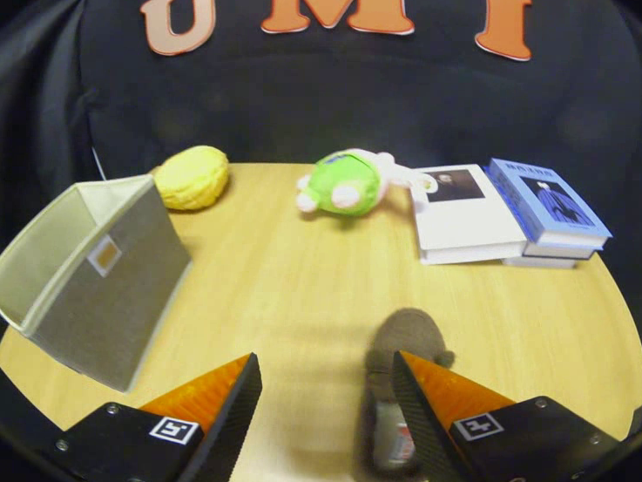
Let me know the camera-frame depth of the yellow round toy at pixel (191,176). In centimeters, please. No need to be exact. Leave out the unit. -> 49
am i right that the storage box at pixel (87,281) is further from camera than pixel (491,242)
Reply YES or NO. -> NO
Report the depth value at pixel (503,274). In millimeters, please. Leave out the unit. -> 368
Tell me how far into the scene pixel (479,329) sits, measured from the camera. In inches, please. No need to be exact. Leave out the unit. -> 12
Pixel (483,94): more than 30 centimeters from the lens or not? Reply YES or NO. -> YES
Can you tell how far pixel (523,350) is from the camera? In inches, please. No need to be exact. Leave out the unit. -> 11
